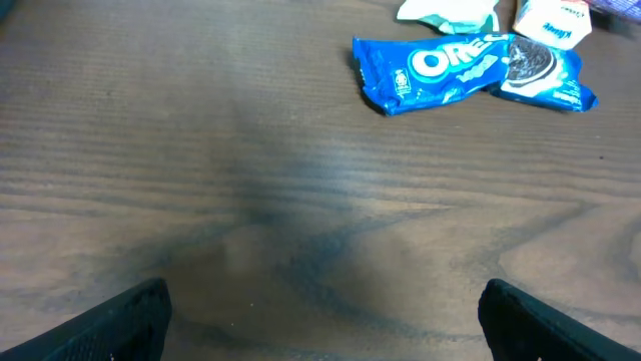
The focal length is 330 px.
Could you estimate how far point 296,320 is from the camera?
0.534 ft

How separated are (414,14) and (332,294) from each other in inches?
8.86

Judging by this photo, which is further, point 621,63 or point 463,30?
point 621,63

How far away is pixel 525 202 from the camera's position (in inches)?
8.53

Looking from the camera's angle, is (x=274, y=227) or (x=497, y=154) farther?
(x=497, y=154)

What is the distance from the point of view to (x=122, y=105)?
0.20 metres

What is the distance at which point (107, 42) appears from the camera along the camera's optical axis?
212 millimetres

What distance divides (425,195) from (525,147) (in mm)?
95

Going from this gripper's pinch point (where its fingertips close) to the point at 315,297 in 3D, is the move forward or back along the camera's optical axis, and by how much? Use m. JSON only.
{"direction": "forward", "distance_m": 0.074}

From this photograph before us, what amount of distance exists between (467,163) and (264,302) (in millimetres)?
158

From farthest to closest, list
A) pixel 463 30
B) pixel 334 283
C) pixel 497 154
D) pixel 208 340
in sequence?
pixel 463 30
pixel 497 154
pixel 334 283
pixel 208 340

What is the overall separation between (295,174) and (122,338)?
0.426 feet

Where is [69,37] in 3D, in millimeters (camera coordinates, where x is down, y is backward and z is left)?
(-93, -209, 165)

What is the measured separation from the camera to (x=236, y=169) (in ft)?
0.63

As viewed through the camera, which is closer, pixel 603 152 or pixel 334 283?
pixel 334 283

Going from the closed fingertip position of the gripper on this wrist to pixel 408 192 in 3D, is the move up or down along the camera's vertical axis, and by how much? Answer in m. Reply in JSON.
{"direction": "up", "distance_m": 0.027}

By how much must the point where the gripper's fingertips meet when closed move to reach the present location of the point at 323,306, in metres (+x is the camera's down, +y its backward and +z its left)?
(0.031, -0.073, -0.001)

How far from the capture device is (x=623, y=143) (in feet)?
0.84

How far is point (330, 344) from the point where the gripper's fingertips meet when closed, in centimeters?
8.1

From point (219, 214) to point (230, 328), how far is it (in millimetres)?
59

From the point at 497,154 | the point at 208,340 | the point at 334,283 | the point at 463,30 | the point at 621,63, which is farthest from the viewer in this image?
the point at 621,63

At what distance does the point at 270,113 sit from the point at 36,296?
0.496 feet

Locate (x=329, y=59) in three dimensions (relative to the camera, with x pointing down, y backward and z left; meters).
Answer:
(-0.089, -0.239, -0.005)

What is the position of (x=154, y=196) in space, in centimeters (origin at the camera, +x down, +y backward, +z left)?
(0.8, -17.6, 9.1)

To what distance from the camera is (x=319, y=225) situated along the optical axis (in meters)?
0.19

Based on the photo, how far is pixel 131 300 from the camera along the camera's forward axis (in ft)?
0.27

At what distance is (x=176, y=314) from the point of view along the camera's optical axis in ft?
0.51
